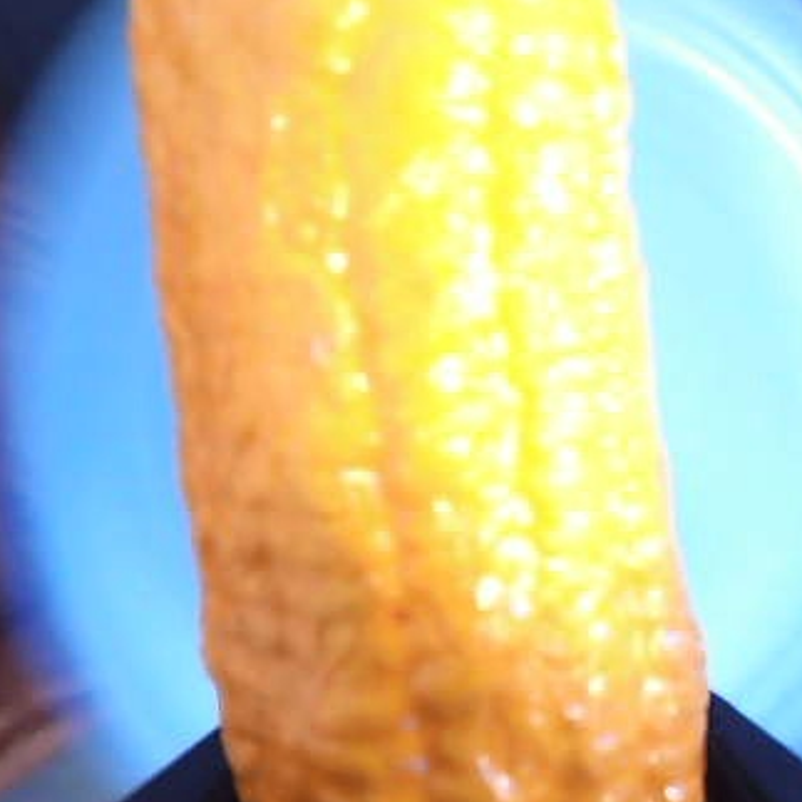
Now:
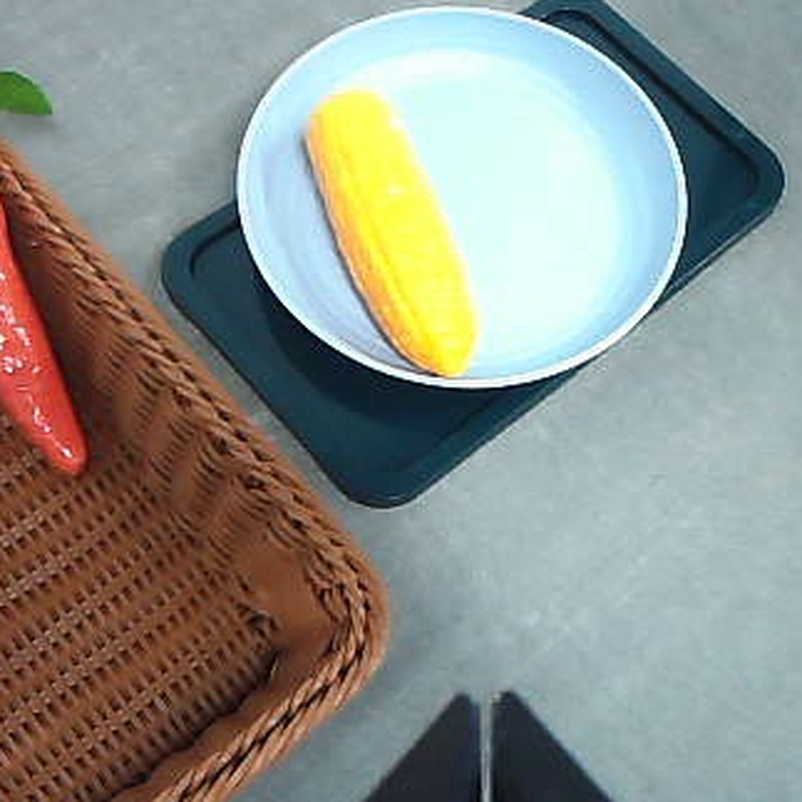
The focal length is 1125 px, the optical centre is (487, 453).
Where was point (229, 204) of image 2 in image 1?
out of view
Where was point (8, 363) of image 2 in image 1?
out of view
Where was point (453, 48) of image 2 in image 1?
out of view
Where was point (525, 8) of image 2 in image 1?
out of view
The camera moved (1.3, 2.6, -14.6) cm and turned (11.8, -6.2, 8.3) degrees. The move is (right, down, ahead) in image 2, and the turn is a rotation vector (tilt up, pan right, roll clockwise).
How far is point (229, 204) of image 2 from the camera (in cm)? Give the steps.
In image 1: out of view, so can't triangulate
Depth by eye ~ 53.5 cm
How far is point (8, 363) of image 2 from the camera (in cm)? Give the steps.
In image 1: out of view, so can't triangulate
Depth by eye ~ 44.2 cm
